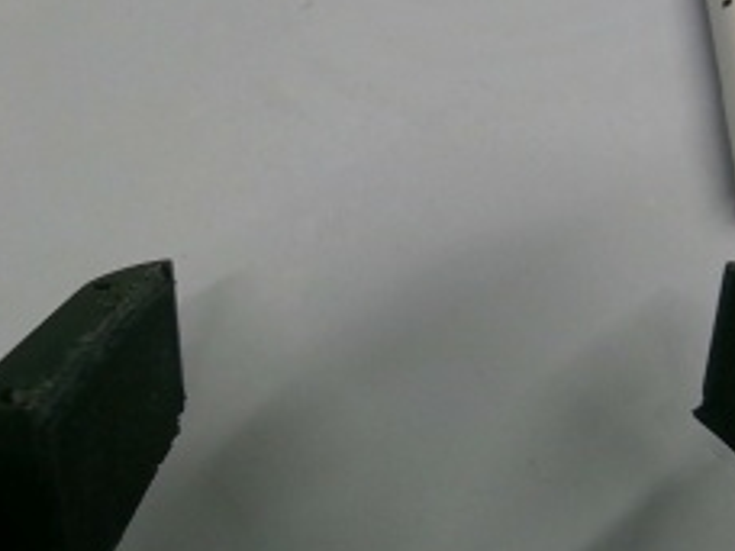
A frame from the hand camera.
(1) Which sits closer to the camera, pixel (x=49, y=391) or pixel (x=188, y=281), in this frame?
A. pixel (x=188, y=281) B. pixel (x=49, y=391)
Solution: B
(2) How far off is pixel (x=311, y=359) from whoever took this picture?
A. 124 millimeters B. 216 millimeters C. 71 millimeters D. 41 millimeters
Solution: A
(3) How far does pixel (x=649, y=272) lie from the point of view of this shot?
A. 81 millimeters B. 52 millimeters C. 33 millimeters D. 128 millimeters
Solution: D
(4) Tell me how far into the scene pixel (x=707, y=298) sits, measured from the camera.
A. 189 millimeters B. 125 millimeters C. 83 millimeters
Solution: B
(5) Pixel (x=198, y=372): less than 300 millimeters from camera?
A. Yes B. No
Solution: A
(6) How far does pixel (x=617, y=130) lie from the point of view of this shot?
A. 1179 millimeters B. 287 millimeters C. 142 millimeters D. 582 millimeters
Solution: C
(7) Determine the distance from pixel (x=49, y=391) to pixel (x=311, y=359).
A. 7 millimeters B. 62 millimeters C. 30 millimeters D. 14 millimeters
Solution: B
